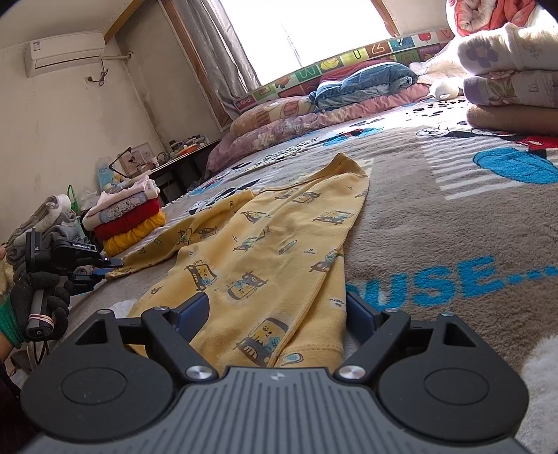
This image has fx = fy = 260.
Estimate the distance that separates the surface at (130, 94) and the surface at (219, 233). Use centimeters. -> They're about 256 cm apart.
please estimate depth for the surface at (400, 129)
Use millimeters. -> Estimated at 484 mm.
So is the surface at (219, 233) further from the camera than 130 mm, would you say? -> Yes
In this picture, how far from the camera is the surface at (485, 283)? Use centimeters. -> That's 10 cm.
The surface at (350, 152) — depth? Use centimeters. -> About 46 cm.
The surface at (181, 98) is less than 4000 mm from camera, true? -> Yes
